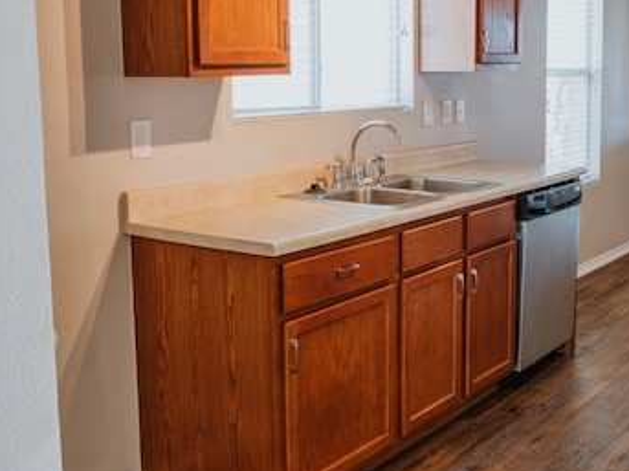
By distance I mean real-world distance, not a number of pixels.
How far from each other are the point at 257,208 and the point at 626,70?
420 cm

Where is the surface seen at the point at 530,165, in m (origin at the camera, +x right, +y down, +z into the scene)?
(1.08, -0.35, 4.36)

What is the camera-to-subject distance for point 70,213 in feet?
8.95

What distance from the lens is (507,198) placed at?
372cm

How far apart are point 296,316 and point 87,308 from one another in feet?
2.19

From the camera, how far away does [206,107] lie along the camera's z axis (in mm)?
3109

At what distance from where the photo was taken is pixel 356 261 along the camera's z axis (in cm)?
286

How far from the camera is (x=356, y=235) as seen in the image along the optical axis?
283 cm

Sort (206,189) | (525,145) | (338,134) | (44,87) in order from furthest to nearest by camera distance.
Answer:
(525,145) > (338,134) > (206,189) > (44,87)

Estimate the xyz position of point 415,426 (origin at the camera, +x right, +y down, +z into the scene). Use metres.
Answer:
(0.37, 0.69, 3.25)

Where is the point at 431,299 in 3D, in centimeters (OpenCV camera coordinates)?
(44, 24, 328)

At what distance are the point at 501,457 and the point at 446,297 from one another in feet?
2.02

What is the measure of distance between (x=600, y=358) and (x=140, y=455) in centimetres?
234

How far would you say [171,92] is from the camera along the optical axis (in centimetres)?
299

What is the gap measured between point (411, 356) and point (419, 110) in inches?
56.1

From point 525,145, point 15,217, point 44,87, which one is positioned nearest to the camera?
point 15,217

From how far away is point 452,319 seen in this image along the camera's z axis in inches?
134

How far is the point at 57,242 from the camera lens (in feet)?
8.87

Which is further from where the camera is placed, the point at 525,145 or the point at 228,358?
the point at 525,145

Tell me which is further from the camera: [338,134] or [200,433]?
[338,134]

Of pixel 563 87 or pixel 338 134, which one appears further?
pixel 563 87

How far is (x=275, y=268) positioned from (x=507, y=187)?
1.47 metres

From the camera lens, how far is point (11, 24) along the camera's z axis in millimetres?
1236
